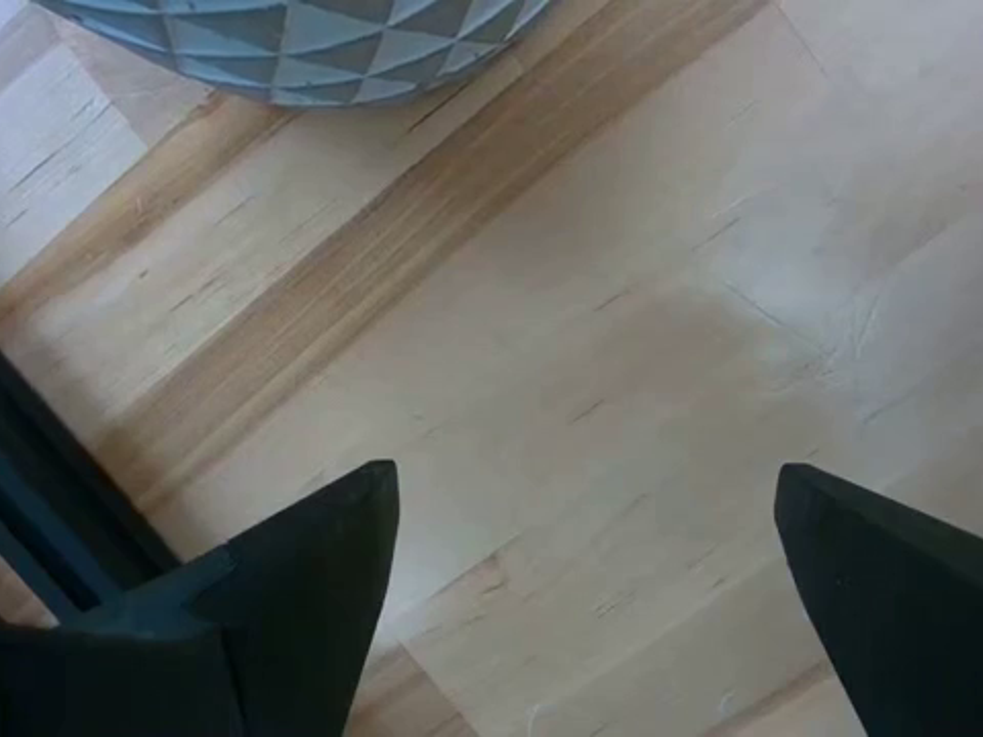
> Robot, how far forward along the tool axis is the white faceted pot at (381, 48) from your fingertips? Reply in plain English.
The gripper's remaining advance to be level with the white faceted pot is 0.030 m.
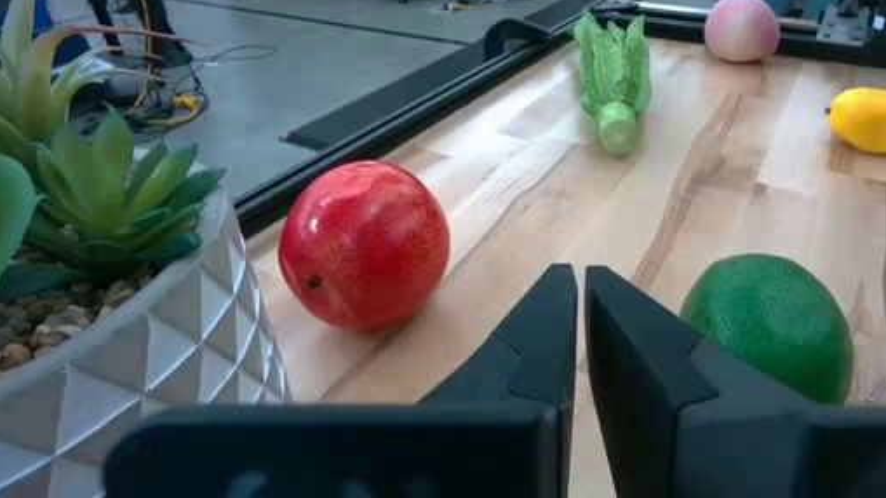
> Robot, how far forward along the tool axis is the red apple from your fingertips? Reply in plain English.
The gripper's remaining advance to be level with the red apple is 0.134 m.
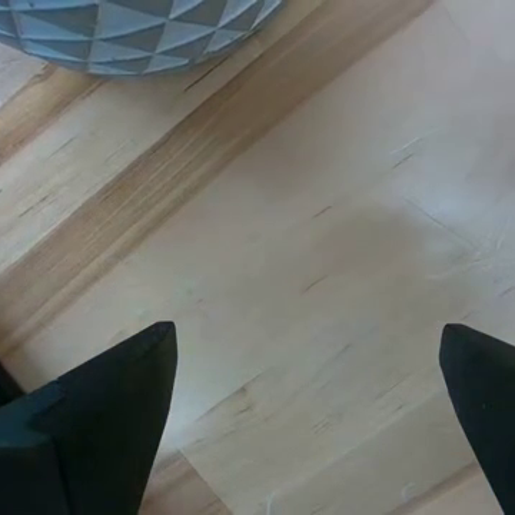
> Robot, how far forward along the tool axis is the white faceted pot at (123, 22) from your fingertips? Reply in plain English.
The gripper's remaining advance to be level with the white faceted pot is 0.020 m.
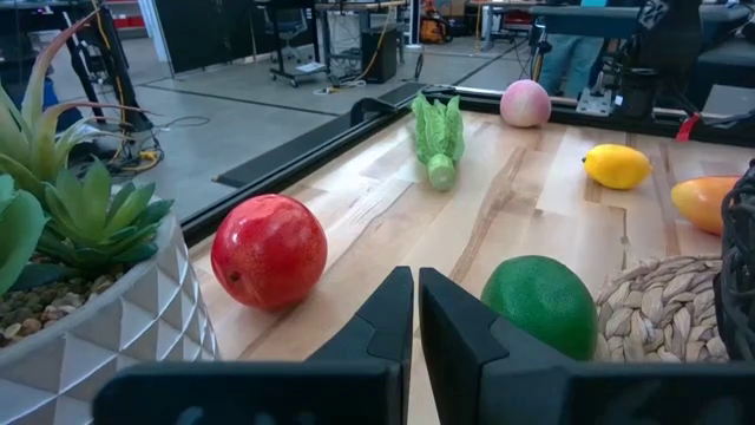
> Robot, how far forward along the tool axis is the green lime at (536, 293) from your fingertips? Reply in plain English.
The gripper's remaining advance to be level with the green lime at (536, 293) is 0.089 m.
